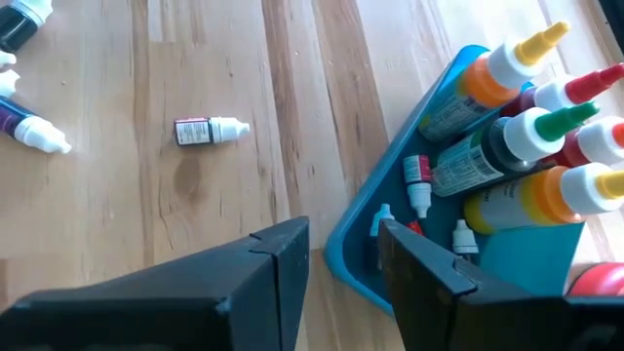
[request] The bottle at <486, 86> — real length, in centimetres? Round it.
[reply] 12 centimetres
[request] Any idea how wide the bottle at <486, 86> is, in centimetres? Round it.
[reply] 3 centimetres
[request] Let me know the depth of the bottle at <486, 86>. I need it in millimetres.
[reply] 194 millimetres
